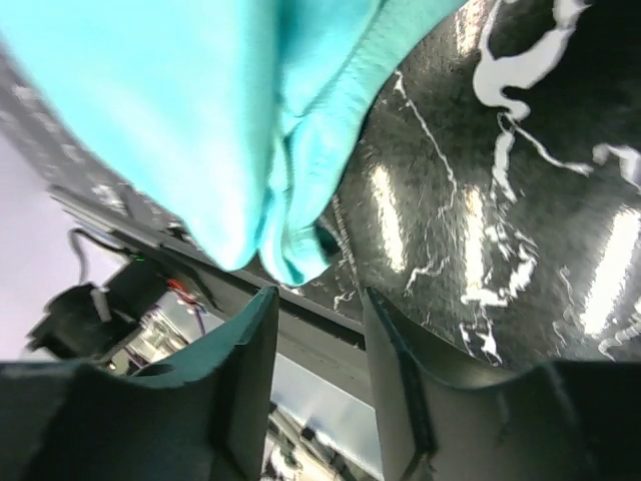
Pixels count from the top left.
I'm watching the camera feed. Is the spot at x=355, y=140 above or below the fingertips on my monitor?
Above.
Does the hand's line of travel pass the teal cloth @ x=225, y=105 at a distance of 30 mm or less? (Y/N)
N.
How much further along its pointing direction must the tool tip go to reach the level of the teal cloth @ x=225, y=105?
Approximately 0.049 m.
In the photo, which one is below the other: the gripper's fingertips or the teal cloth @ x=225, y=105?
The gripper's fingertips.
